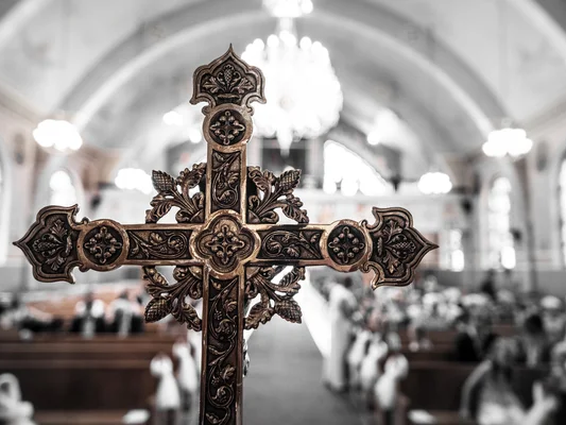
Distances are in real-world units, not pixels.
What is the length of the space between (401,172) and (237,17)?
11.0m

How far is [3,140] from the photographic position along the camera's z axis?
11.4 meters

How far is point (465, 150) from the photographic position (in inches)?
660

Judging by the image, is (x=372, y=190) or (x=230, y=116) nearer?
(x=230, y=116)

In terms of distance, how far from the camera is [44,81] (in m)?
12.2

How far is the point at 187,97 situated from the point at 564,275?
13090 mm

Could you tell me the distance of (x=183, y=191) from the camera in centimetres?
123

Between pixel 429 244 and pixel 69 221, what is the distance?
3.04 ft

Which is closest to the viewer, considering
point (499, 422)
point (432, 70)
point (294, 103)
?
point (499, 422)

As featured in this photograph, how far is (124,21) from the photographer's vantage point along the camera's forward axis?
12722 millimetres

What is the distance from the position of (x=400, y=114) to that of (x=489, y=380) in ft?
48.3

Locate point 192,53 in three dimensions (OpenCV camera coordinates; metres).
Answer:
(-2.90, -5.11, 15.61)

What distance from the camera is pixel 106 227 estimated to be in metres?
1.26

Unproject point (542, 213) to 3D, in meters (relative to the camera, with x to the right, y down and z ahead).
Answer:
(6.82, 0.01, 12.56)

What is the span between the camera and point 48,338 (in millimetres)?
5660

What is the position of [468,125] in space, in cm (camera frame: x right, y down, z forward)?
(602, -281, 1553)

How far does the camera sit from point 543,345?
499cm

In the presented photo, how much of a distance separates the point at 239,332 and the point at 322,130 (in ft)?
36.9

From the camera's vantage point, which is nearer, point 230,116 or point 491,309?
point 230,116

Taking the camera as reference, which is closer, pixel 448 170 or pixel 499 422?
pixel 499 422

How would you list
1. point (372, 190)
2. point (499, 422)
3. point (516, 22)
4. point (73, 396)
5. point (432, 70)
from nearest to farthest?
point (499, 422), point (73, 396), point (516, 22), point (432, 70), point (372, 190)

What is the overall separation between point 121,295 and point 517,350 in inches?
221

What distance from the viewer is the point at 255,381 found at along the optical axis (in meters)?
2.90
